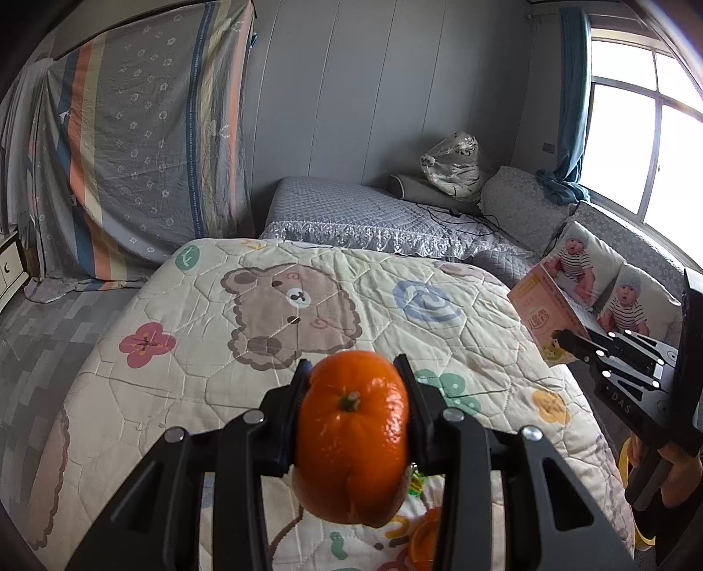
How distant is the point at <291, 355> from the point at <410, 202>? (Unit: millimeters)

1643 millimetres

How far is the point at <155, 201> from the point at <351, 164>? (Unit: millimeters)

1338 millimetres

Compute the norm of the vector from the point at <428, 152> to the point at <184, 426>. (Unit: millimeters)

1941 millimetres

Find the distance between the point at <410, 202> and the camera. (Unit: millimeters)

1710 millimetres

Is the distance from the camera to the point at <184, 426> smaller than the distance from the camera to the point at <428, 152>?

Yes

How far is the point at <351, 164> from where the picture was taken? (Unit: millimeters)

1788 millimetres

